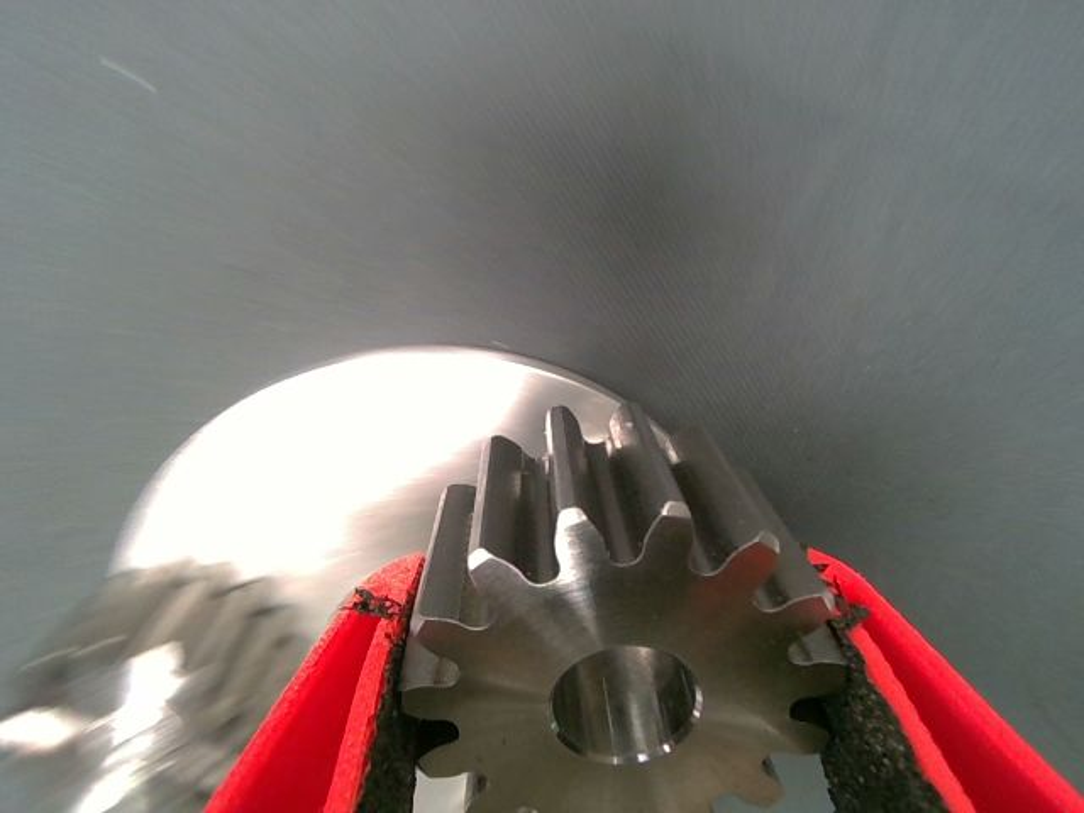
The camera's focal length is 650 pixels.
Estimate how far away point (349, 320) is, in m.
0.12
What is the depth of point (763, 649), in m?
0.07
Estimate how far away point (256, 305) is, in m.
0.12
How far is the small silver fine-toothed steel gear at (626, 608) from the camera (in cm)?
7.0
